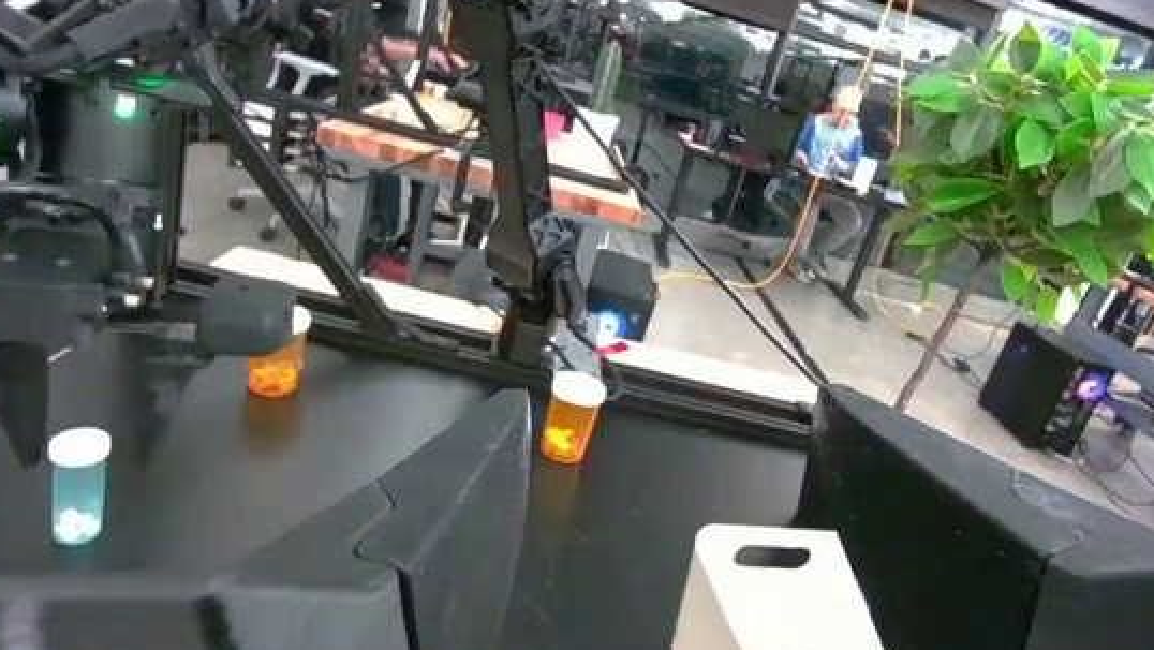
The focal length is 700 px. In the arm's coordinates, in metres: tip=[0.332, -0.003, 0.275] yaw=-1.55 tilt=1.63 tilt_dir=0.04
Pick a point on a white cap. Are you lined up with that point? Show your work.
White cap: at (80, 447)
Going straight down, the gripper lands: below the picture
Offset right in the picture ≈ -0.259 m
Offset up in the picture ≈ 0.238 m
Picture right, in the arm's axes = (cos(yaw), sin(yaw)) = (cos(-1.55), sin(-1.55)) = (0.021, -1.000)
Picture up, in the arm's axes = (-sin(yaw), cos(yaw)) = (1.000, 0.021)
Move = offset right × picture right + offset up × picture up = -0.259 × (0.021, -1.000) + 0.238 × (1.000, 0.021) = (0.233, 0.264) m
New position = tip + move = (0.332, -0.003) + (0.233, 0.264) = (0.565, 0.261) m
Length of the move = √(0.233² + 0.264²) = 0.352 m
Lined up (within 0.02 m)? 0.352 ≥ 0.02, so no
